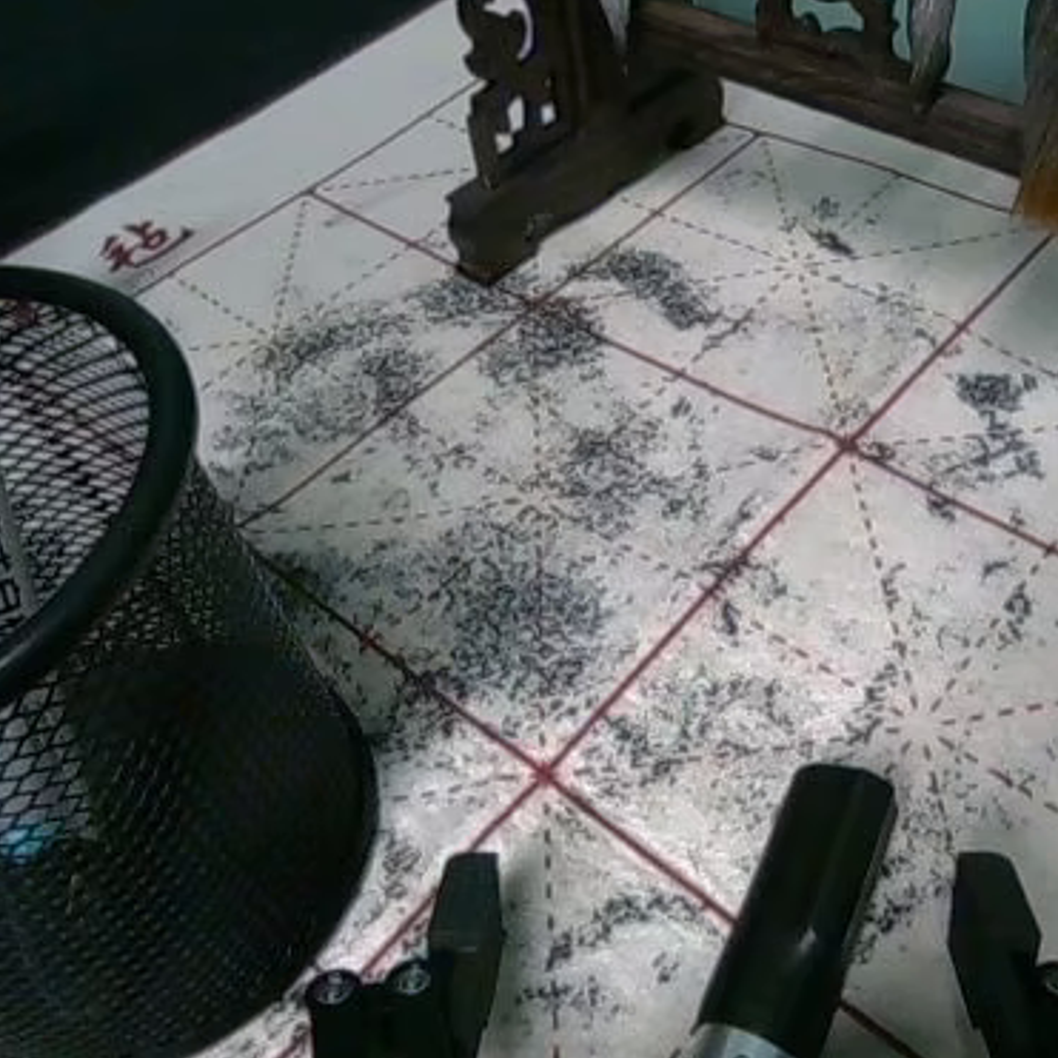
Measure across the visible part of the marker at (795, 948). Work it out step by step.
Real size ≈ 1.8 cm
Endpoints: (735, 929), (849, 966)
Size in pixels = √((849 − 735)² + (966 − 929)²) = 120 px
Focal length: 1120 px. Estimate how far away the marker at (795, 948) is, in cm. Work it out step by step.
Distance = focal length × real size / size in pixels = 1120 × 1.8 / 120 = 16.8 cm
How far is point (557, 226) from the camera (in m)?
0.313
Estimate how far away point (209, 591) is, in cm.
14.8
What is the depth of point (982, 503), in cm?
23.9
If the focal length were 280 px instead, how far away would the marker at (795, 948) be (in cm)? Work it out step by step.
Distance = focal length × real size / size in pixels = 280 × 1.8 / 120 = 4.2 cm
